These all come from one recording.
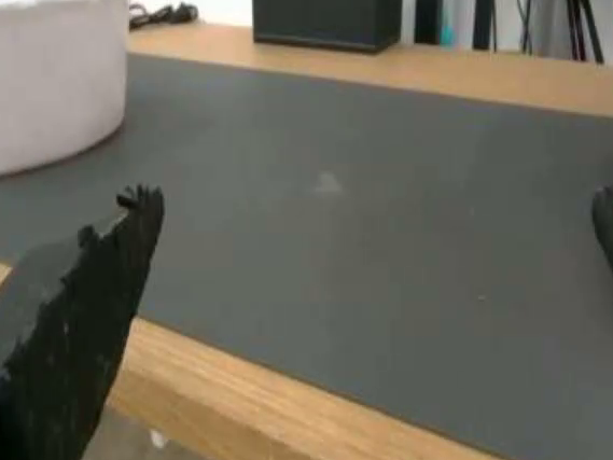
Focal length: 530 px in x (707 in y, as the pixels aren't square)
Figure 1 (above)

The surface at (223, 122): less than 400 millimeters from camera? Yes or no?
no
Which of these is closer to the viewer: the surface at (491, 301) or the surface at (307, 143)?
the surface at (491, 301)
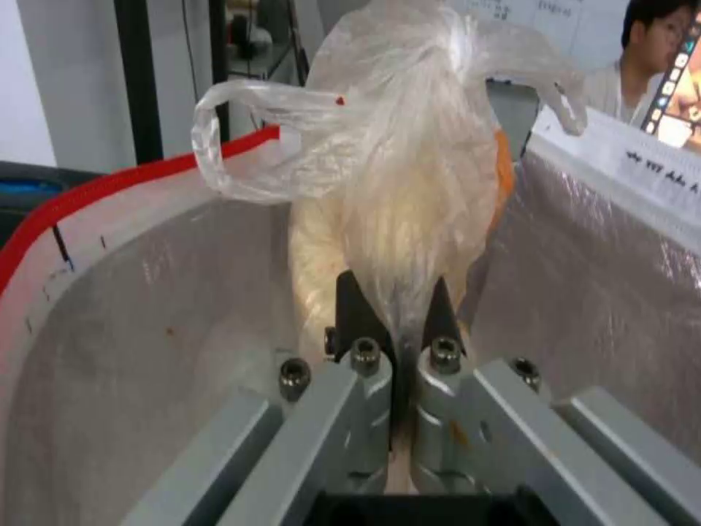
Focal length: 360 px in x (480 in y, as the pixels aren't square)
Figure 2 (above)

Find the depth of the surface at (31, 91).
575 millimeters
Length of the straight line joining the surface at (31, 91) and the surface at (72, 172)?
104 millimeters
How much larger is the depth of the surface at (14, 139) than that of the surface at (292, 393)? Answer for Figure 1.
181 millimeters
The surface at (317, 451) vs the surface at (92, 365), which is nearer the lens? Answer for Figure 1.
the surface at (92, 365)
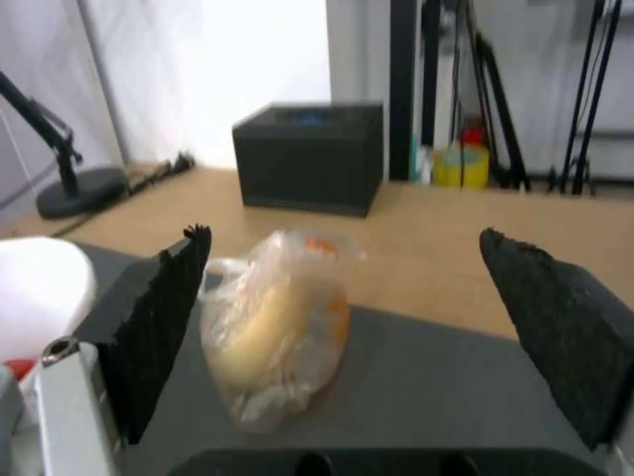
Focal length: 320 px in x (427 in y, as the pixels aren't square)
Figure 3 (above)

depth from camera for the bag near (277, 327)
221 millimeters
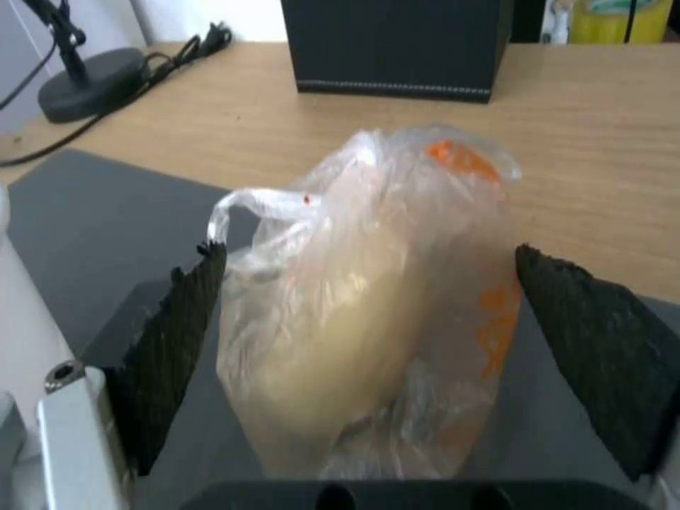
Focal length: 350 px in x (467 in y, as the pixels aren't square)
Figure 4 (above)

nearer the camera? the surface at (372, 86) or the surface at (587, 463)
the surface at (587, 463)
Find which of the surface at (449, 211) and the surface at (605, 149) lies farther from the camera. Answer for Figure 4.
the surface at (605, 149)
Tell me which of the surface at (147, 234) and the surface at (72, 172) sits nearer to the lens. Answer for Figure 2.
the surface at (147, 234)
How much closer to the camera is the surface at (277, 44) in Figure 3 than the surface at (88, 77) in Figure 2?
145 millimeters
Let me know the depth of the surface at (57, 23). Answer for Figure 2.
593 millimeters
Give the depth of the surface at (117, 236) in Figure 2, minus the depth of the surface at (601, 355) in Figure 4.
88 millimeters
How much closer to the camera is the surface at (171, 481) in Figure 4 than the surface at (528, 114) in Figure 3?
2135 millimeters
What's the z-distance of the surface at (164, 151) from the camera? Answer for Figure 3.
726 millimeters
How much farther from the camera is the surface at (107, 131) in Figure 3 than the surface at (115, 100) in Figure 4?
264 millimeters
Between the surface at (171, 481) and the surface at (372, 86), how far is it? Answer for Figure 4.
293 millimeters
